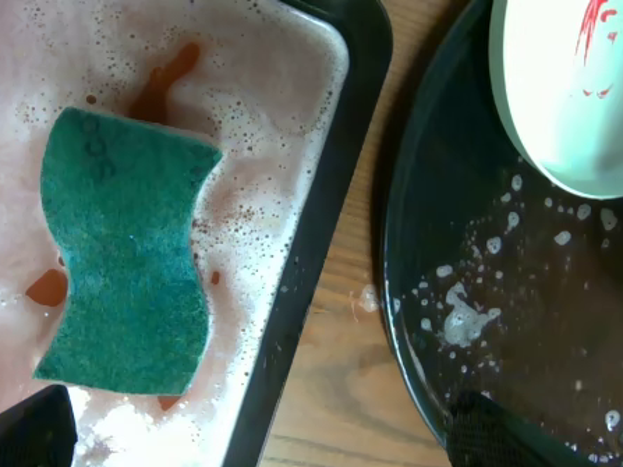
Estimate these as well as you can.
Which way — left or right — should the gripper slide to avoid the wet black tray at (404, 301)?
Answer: left
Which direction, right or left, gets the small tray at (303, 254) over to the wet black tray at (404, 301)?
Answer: right
